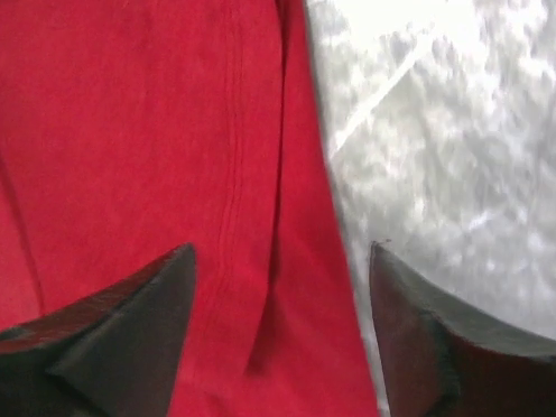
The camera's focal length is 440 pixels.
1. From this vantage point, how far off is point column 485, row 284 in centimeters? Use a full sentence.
The range from the camera to point column 485, row 284 is 18.1 centimeters.
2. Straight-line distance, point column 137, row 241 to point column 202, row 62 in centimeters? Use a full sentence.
Point column 137, row 241 and point column 202, row 62 are 9.4 centimeters apart.
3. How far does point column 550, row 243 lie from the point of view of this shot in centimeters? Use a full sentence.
From the lens, point column 550, row 243 is about 16.8 centimeters away.
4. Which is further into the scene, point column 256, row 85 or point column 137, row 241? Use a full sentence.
Looking at point column 256, row 85 and point column 137, row 241, the one further back is point column 137, row 241.
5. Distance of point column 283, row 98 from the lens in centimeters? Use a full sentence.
The estimated depth of point column 283, row 98 from the camera is 17.9 centimeters.
